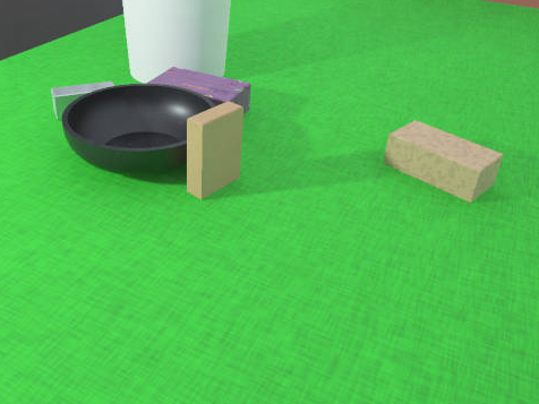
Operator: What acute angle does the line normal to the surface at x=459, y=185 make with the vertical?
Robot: 90 deg.
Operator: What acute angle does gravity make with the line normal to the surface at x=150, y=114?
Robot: 45 deg.
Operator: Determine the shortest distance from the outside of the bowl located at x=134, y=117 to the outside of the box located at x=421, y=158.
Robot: 0.131 meters.
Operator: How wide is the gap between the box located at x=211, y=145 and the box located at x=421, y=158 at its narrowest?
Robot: 0.118 meters.
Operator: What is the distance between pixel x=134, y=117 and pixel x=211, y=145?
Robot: 0.125 meters.
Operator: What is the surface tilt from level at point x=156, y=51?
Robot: 87 deg.
